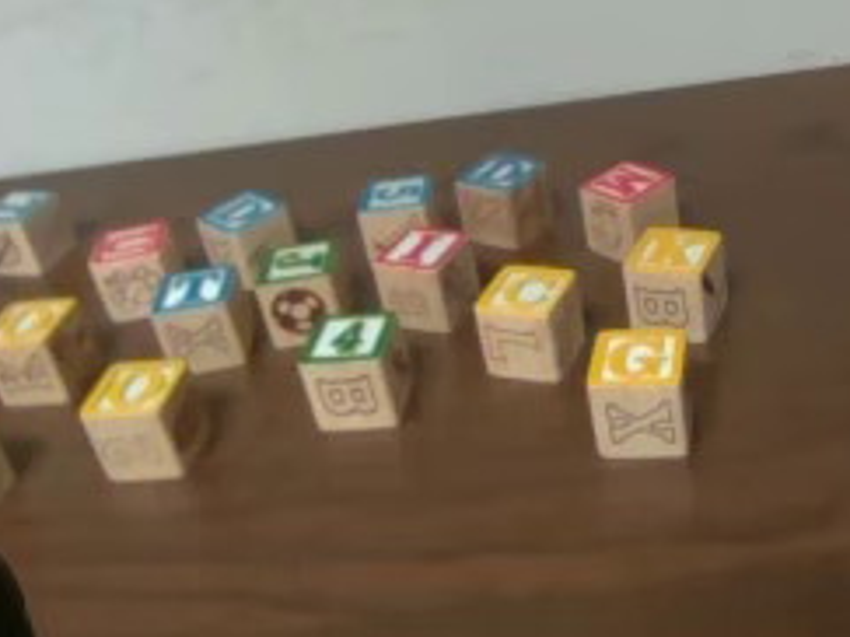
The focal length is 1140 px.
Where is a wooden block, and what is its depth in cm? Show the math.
Pixel: (533, 299)
Edge pixels: (529, 267), (529, 379)
Span in the image = 379 - 267 = 112 px
True span: about 4.0 cm
Distance = focal length * true span / span in the image = 1140 * 4.0 / 112 = 40.7 cm
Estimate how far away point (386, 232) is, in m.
0.484
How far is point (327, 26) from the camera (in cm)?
60.3
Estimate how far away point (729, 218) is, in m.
0.493
